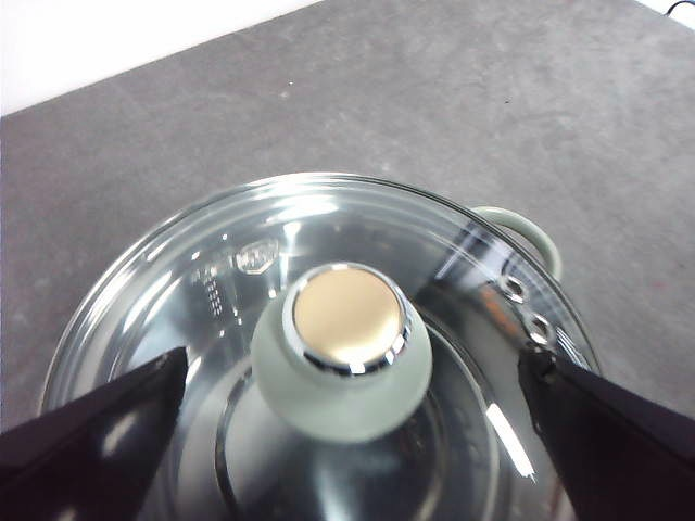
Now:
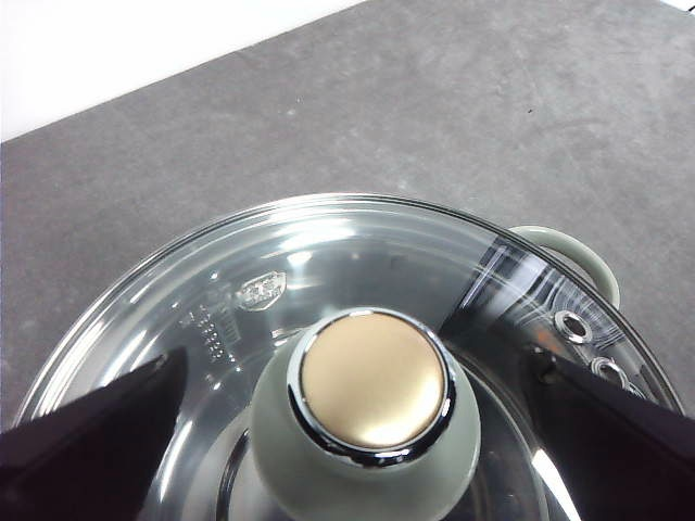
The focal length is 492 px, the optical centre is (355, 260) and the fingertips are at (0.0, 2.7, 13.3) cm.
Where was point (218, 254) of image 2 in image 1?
[220, 223]
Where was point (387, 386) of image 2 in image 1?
[360, 321]
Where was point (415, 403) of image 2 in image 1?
[380, 332]
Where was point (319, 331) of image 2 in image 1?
[309, 279]
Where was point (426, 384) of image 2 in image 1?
[389, 319]
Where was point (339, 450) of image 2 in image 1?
[323, 365]
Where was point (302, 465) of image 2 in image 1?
[293, 379]
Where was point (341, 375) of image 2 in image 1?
[325, 311]
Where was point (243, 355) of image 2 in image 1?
[242, 310]
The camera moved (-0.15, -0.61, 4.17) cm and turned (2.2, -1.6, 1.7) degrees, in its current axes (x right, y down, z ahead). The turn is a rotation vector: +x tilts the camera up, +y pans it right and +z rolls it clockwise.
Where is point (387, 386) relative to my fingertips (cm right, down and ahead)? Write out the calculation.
In image 1: (360, 321)
Lens distortion: small
Without the rotation = (360, 321) rotated by (-2.2, 1.6, -1.7) degrees = (376, 340)
Parallax in y = 340 - 386 = -46 px
Pixels from centre = 340 - 260 = 80 px
Depth = (focal length * move down - pixels from centre * move ahead) / parallax = (492 * (-0.61) - 80 * 4.17) / (-46) = (-300.12 - 333.6) / (-46) = -633.72 / (-46) = 13.8 cm
Right of the camera = (x - centre x) * depth / focal length = (387 - 355) * 13.8 / 492 = 0.9 cm
Down from the camera = (y - centre y) * depth / focal length = (386 - 260) * 13.8 / 492 = 3.5 cm
From the fingertips = (right, down, depth) - fingertips = (0.9, 3.5, 13.8) - (0.0, 2.7, 13.3) = (0.9, 0.8, 0.5) cm
Is that point where the fingertips would close? yes
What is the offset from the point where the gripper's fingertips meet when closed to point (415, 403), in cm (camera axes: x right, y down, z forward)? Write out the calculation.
In image 1: (380, 332)
Lens distortion: small
Without the rotation = (380, 332) rotated by (-2.2, 1.6, -1.7) degrees = (396, 351)
Parallax in y = 351 - 403 = -52 px
Pixels from centre = 351 - 260 = 91 px
Depth = (focal length * move down - pixels from centre * move ahead) / parallax = (492 * (-0.61) - 91 * 4.17) / (-52) = (-300.12 - 379.47) / (-52) = -679.59 / (-52) = 13.1 cm
Right of the camera = (x - centre x) * depth / focal length = (415 - 355) * 13.1 / 492 = 1.6 cm
Down from the camera = (y - centre y) * depth / focal length = (403 - 260) * 13.1 / 492 = 3.8 cm
From the fingertips = (right, down, depth) - fingertips = (1.6, 3.8, 13.1) - (0.0, 2.7, 13.3) = (1.6, 1.1, -0.2) cm
Is that point where the fingertips would close? yes
